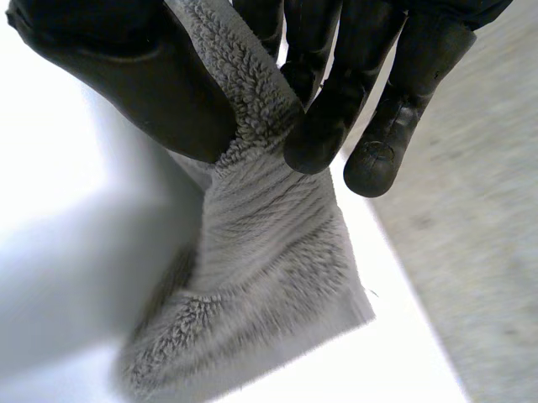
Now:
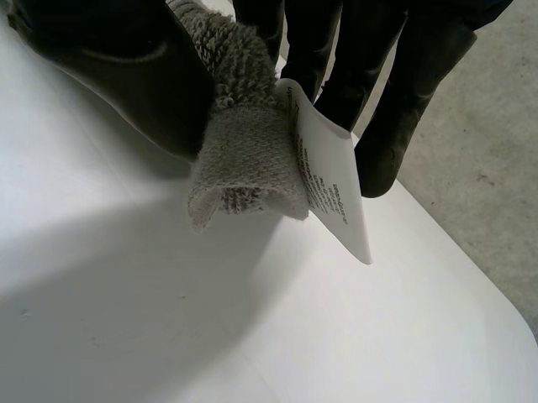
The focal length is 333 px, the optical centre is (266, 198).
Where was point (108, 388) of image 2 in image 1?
out of view
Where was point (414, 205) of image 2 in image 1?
[427, 336]
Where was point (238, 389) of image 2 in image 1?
out of view
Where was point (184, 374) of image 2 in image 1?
out of view
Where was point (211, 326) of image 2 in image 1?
out of view
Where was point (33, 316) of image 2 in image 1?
out of view
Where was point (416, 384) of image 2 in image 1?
out of view
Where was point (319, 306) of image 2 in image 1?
out of view
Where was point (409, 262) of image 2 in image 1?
out of view
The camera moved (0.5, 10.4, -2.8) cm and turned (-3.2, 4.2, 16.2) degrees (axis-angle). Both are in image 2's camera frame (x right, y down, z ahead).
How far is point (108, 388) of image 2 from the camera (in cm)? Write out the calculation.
In image 1: out of view, so can't triangulate
Depth by eye ≈ 11.5 cm
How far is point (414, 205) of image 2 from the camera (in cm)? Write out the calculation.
In image 1: (427, 336)
Lens distortion: small
Without the rotation = (427, 336) rotated by (3.2, -4.2, -16.2) degrees = (423, 267)
Disparity in y = 267 - 205 = 62 px
Pixels from centre = 267 - 198 = 69 px
Depth = (focal length * move down - pixels from centre * move ahead) / disparity = (333 * 10.4 - 69 * (-2.8)) / 62 = (3463.2 - (-193.2)) / 62 = 3656.4 / 62 = 59.0 cm
